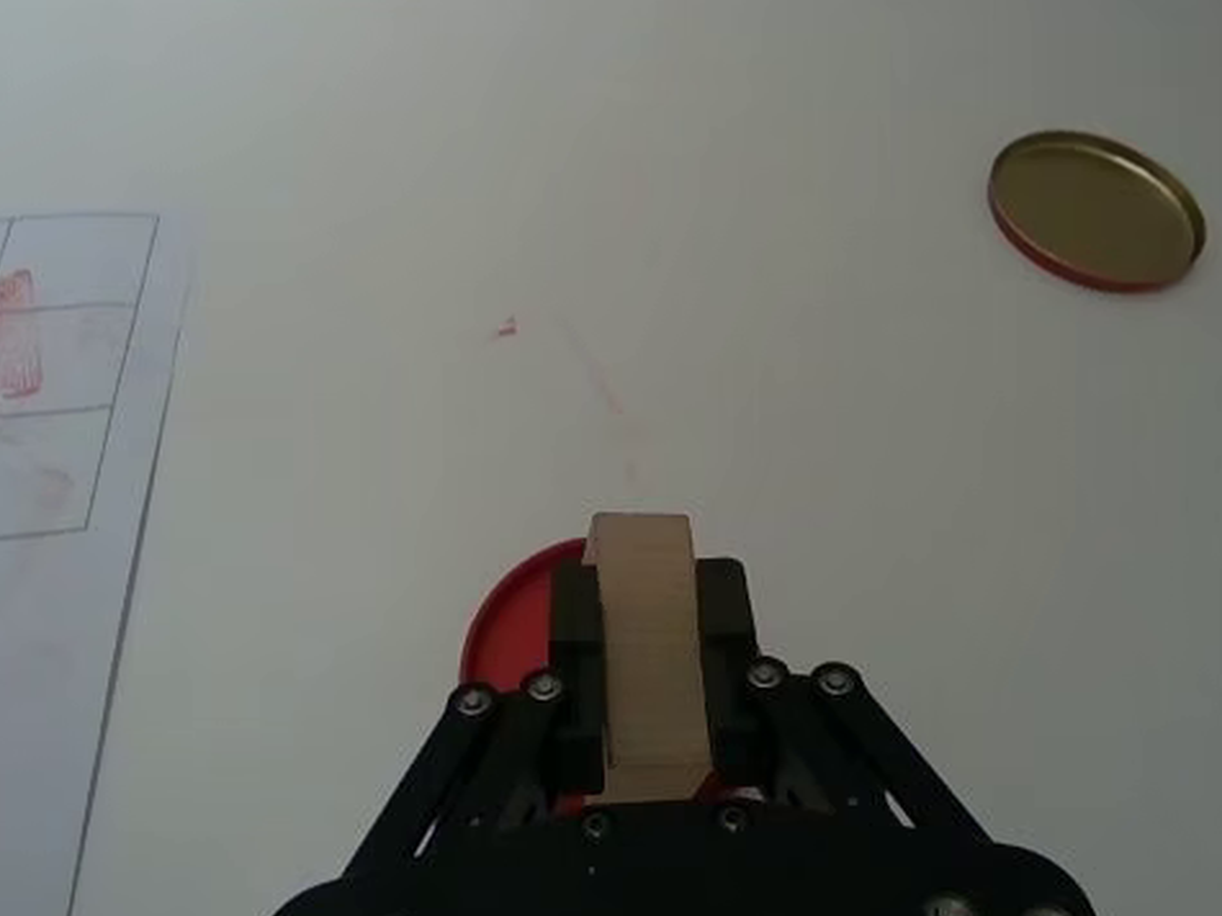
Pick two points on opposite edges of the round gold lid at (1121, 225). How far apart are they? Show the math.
Physical size ≈ 6.9 cm
Endpoints: (993, 161), (1193, 261)
Apparent size = √((1193 − 993)² + (261 − 161)²) = 224 px
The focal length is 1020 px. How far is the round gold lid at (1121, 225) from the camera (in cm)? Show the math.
Depth = focal length × physical size ÷ apparent size = 1020 × 6.9 ÷ 224 = 31.4 cm
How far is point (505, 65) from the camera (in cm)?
35.0
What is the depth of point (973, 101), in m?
0.358
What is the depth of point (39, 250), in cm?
29.1
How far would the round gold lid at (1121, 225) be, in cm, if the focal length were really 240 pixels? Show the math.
Depth = focal length × physical size ÷ apparent size = 240 × 6.9 ÷ 224 = 7.4 cm
